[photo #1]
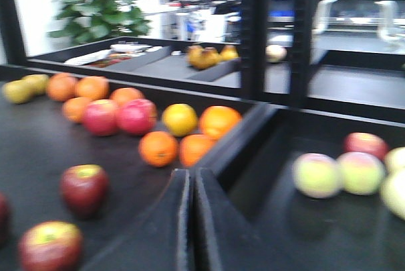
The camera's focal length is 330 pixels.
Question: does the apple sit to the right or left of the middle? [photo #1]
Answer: Left.

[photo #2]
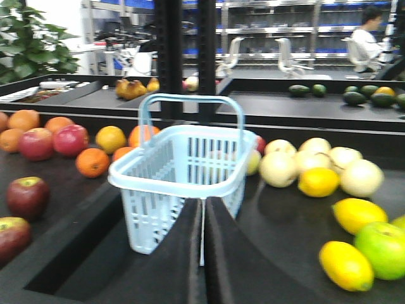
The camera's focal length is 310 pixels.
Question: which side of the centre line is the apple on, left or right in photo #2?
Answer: Right.

